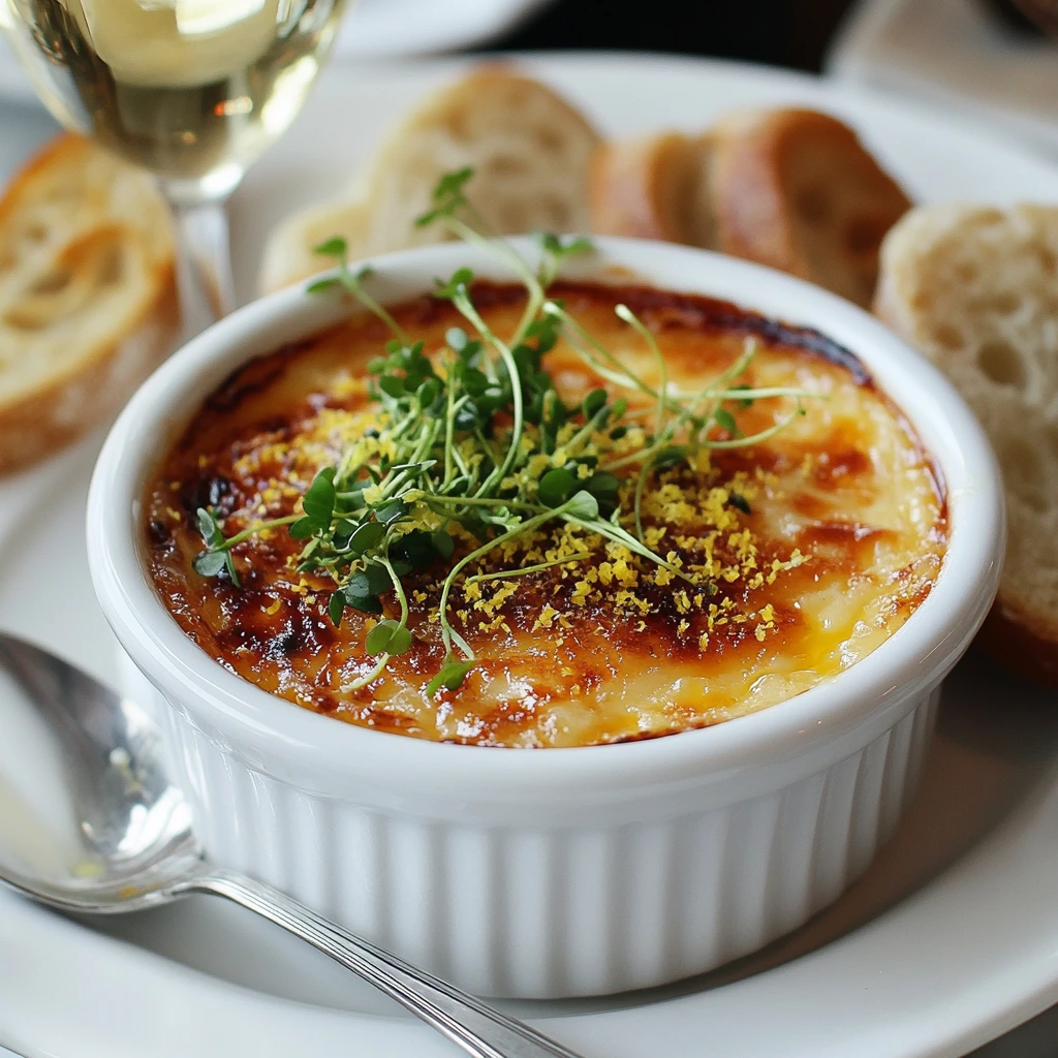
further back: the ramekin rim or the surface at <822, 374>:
surface at <822, 374>
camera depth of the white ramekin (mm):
229
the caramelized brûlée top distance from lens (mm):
254
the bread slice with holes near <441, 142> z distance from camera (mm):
386
